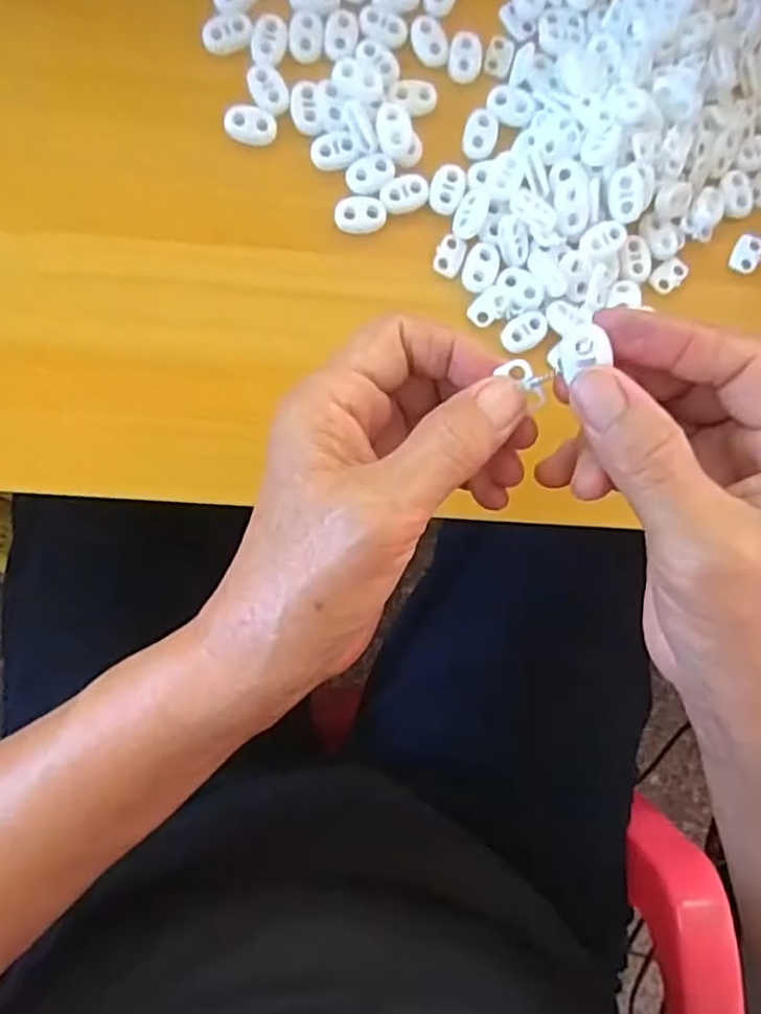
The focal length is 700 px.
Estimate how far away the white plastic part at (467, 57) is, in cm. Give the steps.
Edge pixels: (468, 31), (462, 84)
Actual size ~ 2.4 cm
Apparent size = sqrt((468 - 462)**2 + (84 - 31)**2) = 53 px
Distance from the camera = focal length * actual size / apparent size = 700 * 2.4 / 53 = 31.7 cm
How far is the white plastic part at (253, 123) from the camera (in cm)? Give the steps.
Edge pixels: (222, 125), (277, 125)
Actual size ~ 2.4 cm
Apparent size = 277 - 222 = 55 px
Distance from the camera = focal length * actual size / apparent size = 700 * 2.4 / 55 = 30.5 cm
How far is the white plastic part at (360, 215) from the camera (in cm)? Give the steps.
Edge pixels: (333, 215), (386, 215)
Actual size ~ 2.4 cm
Apparent size = 386 - 333 = 53 px
Distance from the camera = focal length * actual size / apparent size = 700 * 2.4 / 53 = 31.7 cm
